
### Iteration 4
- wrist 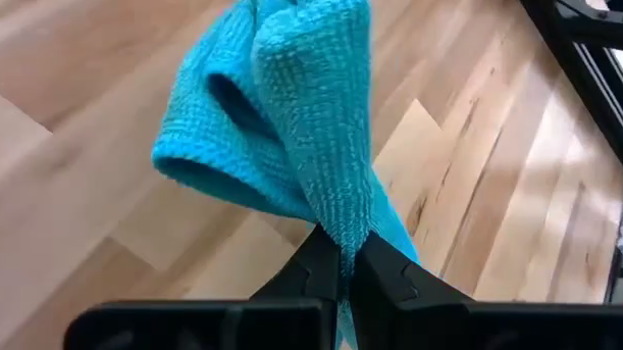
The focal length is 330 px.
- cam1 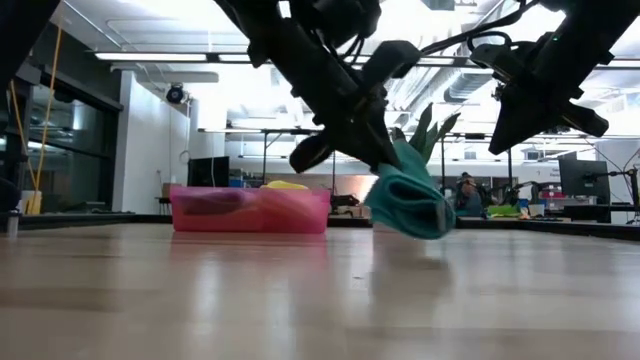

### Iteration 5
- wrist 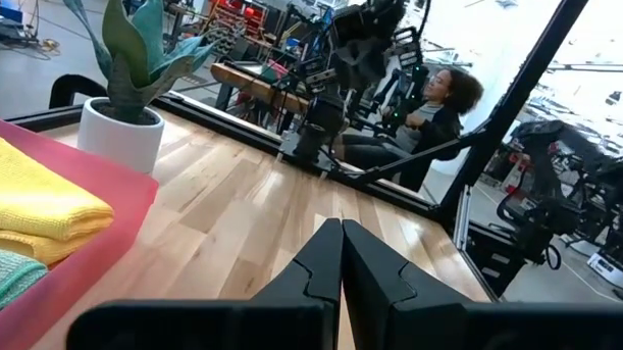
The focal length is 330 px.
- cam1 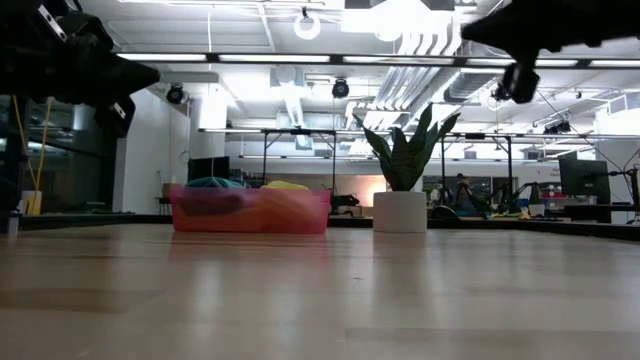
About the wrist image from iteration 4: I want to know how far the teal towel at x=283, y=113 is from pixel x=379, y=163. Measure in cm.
Looks like 14.3 cm.
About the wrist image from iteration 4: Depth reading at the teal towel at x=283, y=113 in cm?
It's roughly 8.3 cm from the lens.
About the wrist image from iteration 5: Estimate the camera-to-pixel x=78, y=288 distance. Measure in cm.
Somewhere near 24.9 cm.
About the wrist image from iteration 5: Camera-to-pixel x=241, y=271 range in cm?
The camera is 36.7 cm from pixel x=241, y=271.
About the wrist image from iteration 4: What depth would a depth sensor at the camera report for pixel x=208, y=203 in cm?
Roughly 16.2 cm from the viewpoint.
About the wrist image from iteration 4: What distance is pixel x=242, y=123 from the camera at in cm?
Pixel x=242, y=123 sits about 9.6 cm away.
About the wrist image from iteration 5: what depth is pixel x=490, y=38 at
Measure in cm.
Roughly 440.7 cm.
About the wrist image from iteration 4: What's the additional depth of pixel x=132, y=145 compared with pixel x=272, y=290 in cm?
About 8.8 cm.
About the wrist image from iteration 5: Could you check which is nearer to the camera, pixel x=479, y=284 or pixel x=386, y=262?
Pixel x=386, y=262 is in front.
